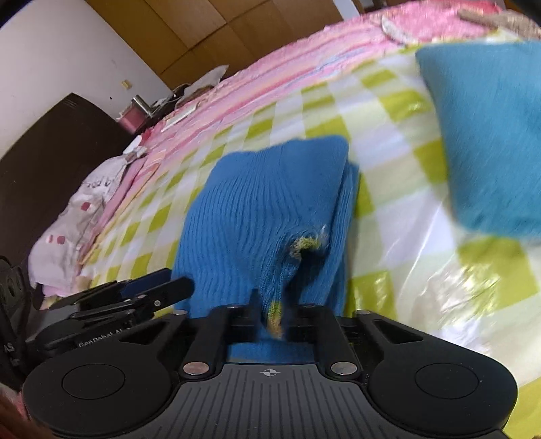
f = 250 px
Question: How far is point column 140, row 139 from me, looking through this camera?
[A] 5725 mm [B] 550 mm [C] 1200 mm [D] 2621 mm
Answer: [C]

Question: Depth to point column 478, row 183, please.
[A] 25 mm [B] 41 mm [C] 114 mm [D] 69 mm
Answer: [C]

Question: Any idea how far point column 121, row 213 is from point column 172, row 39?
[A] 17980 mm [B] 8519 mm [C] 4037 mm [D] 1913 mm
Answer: [D]

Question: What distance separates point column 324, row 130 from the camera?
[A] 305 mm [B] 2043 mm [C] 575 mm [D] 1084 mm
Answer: [A]

